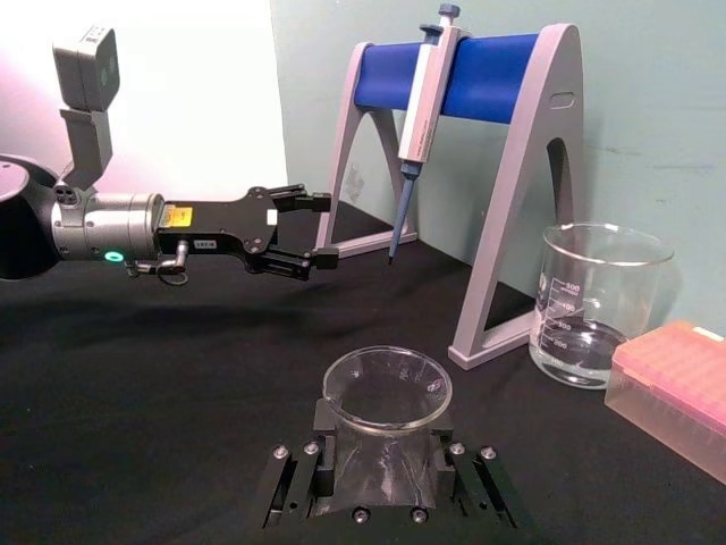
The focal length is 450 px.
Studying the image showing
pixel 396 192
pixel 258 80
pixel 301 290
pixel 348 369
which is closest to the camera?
pixel 348 369

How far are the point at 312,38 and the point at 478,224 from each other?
525mm

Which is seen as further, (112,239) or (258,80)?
(258,80)

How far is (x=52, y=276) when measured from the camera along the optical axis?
591 millimetres

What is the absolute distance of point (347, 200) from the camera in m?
0.867

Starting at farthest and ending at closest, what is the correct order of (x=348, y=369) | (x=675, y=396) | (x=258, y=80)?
(x=258, y=80)
(x=675, y=396)
(x=348, y=369)

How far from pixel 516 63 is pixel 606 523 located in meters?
0.328

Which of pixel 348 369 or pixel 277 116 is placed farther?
pixel 277 116

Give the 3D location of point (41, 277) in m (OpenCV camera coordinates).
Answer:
(-0.426, 0.006, 0.591)

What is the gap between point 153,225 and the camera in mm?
361

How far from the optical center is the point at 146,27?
0.890m

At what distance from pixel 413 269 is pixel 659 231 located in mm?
284

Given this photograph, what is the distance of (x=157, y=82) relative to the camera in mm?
936

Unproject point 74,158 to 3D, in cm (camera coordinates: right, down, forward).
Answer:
(-20.0, -8.0, 31.0)

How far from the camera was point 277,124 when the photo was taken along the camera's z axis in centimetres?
107.7

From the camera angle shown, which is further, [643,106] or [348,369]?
[643,106]

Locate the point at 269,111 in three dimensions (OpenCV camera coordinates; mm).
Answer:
(-216, -382, 1058)

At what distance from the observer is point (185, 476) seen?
300mm

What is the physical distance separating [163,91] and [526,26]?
2.581 feet

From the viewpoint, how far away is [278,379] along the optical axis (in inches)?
15.29

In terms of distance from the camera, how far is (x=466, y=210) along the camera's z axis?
0.585 m

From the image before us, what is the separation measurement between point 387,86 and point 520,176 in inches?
8.66

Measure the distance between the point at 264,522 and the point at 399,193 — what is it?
1.903 ft
